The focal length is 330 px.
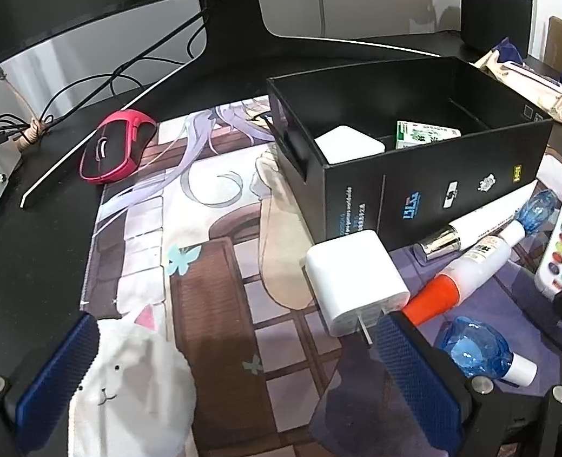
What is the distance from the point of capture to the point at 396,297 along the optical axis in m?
0.149

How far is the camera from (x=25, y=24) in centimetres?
21.7

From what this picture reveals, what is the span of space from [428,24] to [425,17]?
0.019 m

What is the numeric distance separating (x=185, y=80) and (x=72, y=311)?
0.355 m

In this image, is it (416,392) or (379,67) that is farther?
(379,67)

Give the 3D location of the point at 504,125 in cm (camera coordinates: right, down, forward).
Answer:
(17.6, -7.5, 20.5)

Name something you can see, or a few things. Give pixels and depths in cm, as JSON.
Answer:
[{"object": "white block", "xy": [349, 144], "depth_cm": 23.2}, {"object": "pink mouse", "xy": [116, 147], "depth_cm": 26.8}, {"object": "green packet", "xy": [424, 133], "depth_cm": 23.7}, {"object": "white charger", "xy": [354, 279], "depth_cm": 15.5}, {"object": "black box", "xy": [419, 176], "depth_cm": 15.7}]

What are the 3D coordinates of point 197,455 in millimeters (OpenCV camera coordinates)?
(-35, 105, 123)

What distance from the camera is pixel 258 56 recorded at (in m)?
0.462

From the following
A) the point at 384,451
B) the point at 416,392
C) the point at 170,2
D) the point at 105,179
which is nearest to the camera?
the point at 416,392

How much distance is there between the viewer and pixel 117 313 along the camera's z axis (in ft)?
0.596

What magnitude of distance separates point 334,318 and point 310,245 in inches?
2.65

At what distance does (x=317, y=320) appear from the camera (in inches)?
6.67

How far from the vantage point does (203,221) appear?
0.754 feet

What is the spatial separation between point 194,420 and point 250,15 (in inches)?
19.39

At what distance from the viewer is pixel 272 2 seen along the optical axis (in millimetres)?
440

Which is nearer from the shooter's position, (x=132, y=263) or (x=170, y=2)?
(x=132, y=263)

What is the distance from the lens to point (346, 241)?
17.0 cm
